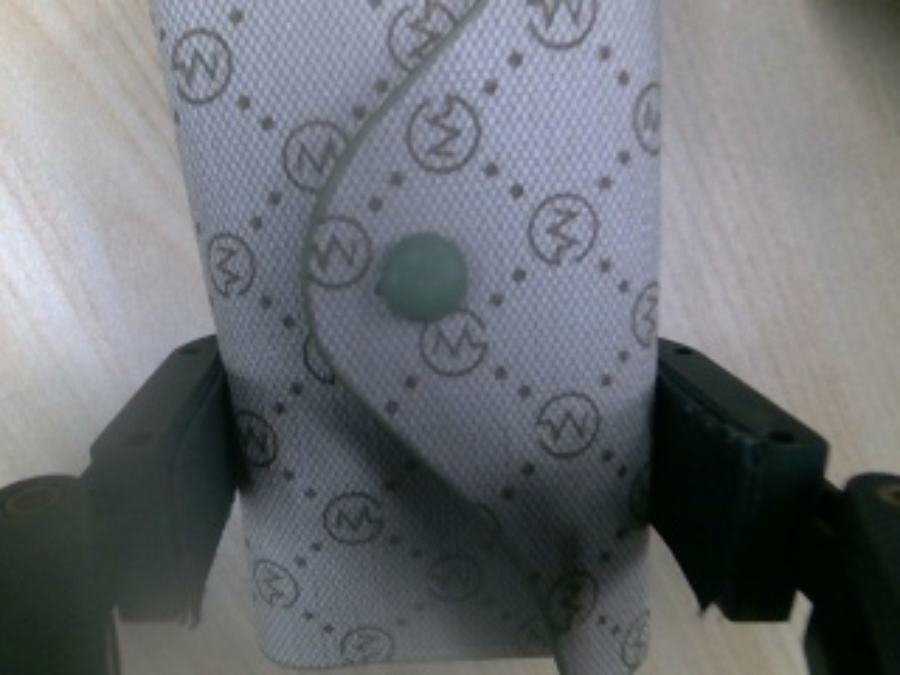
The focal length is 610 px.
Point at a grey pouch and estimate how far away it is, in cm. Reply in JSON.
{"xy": [428, 254], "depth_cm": 6.1}
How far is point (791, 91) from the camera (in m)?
0.09
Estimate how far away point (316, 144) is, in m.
0.06
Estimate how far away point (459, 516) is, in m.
0.07
